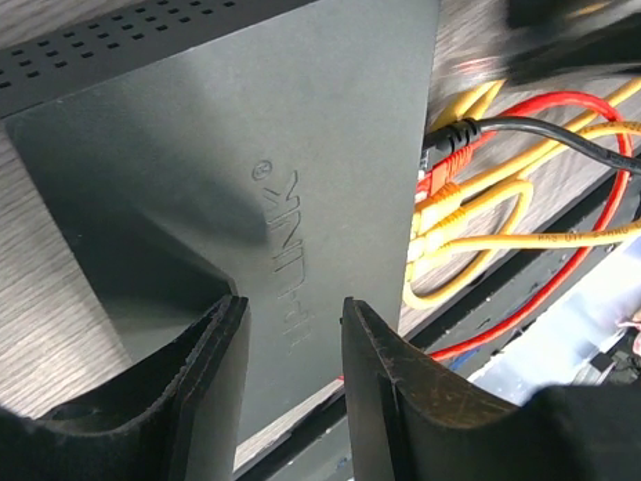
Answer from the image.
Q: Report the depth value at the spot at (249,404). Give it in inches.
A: The spot at (249,404) sits about 7.4 in away.
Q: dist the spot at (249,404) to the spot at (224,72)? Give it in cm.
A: Close to 12.4 cm.
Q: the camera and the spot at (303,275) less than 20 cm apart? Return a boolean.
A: True
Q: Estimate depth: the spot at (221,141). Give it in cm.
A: It's 11.3 cm away.
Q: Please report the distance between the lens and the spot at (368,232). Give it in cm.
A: Estimated at 16.9 cm.
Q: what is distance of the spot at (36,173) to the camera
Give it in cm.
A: Maybe 9.2 cm.
